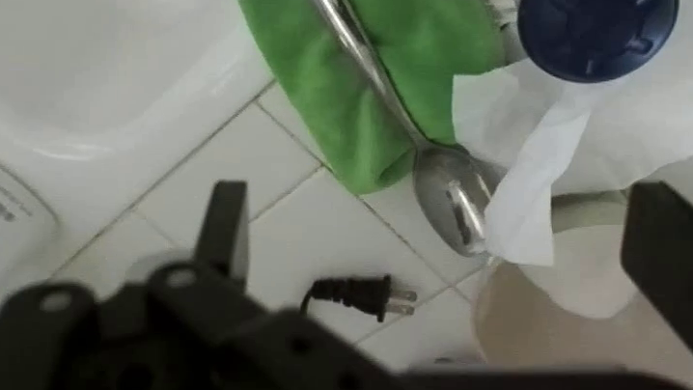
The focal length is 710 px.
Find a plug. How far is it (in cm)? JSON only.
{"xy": [368, 294], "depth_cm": 43.0}
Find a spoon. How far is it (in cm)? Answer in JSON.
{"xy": [450, 183], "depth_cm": 36.3}
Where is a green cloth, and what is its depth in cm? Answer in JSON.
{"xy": [424, 10], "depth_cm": 33.9}
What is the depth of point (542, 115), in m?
0.337
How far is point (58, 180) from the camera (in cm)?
42.6
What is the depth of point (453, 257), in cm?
41.9
